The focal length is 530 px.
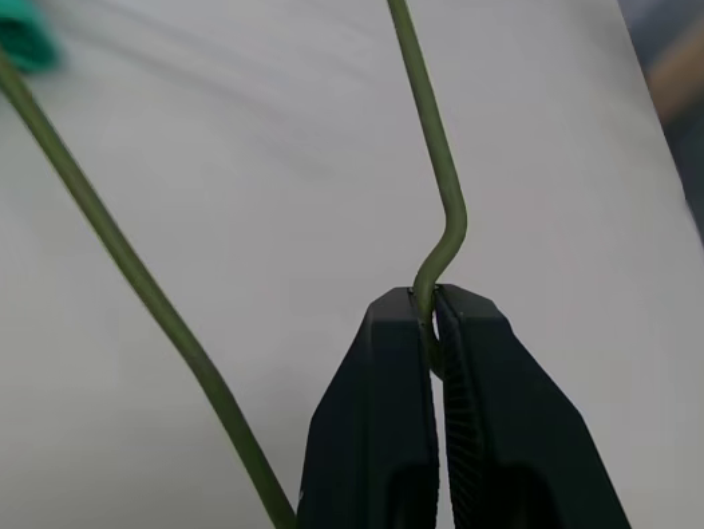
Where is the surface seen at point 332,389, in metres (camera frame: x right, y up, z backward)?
(-0.002, -0.017, -0.072)

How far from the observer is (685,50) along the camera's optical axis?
0.451 metres

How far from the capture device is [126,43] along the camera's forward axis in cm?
21.2

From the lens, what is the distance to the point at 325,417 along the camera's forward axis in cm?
6.7

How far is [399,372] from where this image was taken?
0.070 metres

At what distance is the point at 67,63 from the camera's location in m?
0.191

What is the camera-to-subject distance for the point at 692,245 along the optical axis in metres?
0.359

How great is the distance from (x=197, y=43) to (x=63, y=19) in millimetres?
53

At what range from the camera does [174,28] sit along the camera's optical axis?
9.08 inches

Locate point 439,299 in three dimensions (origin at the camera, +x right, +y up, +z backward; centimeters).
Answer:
(1.5, -0.6, -9.0)

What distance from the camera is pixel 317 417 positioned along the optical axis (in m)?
0.068

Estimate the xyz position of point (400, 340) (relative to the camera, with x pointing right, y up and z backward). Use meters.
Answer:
(0.007, -0.011, -0.075)

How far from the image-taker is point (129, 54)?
0.688ft
